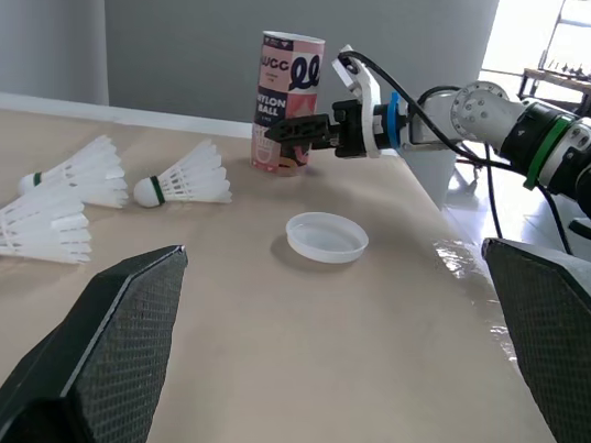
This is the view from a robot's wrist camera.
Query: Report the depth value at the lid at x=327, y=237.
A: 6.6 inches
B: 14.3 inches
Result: B
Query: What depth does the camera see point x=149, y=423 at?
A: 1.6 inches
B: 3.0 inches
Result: B
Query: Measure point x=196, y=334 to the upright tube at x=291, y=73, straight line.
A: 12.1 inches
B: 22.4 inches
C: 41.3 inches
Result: A
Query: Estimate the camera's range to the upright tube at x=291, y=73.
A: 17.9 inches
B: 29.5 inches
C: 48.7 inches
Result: A
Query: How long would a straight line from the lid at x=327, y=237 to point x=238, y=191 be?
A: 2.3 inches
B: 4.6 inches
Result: B
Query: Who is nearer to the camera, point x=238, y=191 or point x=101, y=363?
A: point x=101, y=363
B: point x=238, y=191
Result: A
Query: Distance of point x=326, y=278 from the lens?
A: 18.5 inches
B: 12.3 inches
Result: B
